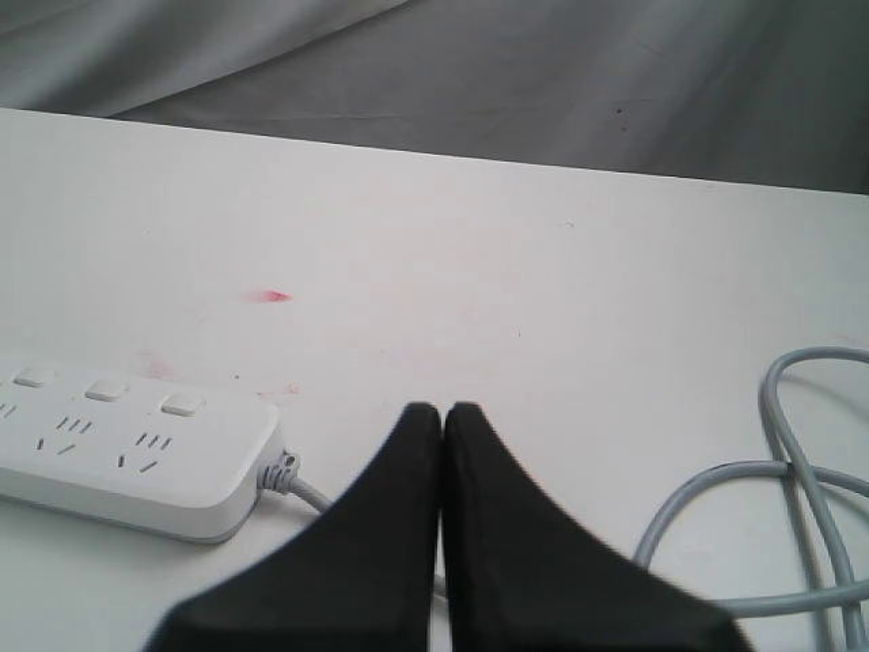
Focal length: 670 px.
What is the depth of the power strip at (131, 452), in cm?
33.7
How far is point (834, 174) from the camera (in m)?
1.162
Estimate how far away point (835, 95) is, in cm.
109.1
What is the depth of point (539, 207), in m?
0.600
